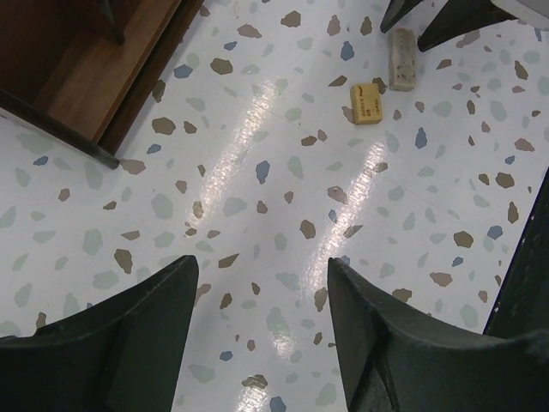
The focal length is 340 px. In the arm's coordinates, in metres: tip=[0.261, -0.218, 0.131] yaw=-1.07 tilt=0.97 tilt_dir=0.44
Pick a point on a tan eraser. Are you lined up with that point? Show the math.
Tan eraser: pixel (401, 38)
Going straight down, the gripper lands at: (254, 258)
Offset right in the image ~ 0.126 m
Offset up in the image ~ 0.193 m
Image right, in the arm's axes = (cos(yaw), sin(yaw)) = (cos(-1.07), sin(-1.07)) = (0.480, -0.877)
Image up, in the arm's axes = (-sin(yaw), cos(yaw)) = (0.877, 0.480)
Move = offset right * image right + offset up * image up = 0.126 * (0.480, -0.877) + 0.193 * (0.877, 0.480) = (0.230, -0.018) m
Target = tip + move = (0.261, -0.218) + (0.230, -0.018) = (0.491, -0.236) m
Length of the move = sqrt(0.230**2 + (-0.018)**2) = 0.231 m
Lined up (within 0.02 m)? 0.231 >= 0.02, so no
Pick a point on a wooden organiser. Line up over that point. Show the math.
Wooden organiser: pixel (82, 62)
Going straight down, the gripper lands at: (254, 258)
Offset right in the image ~ -0.119 m
Offset up in the image ~ 0.130 m
Image right, in the arm's axes = (cos(yaw), sin(yaw)) = (cos(-1.07), sin(-1.07)) = (0.480, -0.877)
Image up, in the arm's axes = (-sin(yaw), cos(yaw)) = (0.877, 0.480)
Move = offset right * image right + offset up * image up = -0.119 * (0.480, -0.877) + 0.130 * (0.877, 0.480) = (0.057, 0.167) m
Target = tip + move = (0.261, -0.218) + (0.057, 0.167) = (0.318, -0.051) m
Length of the move = sqrt(0.057**2 + 0.167**2) = 0.176 m
Lined up already (within 0.02 m)? 0.176 >= 0.02, so no
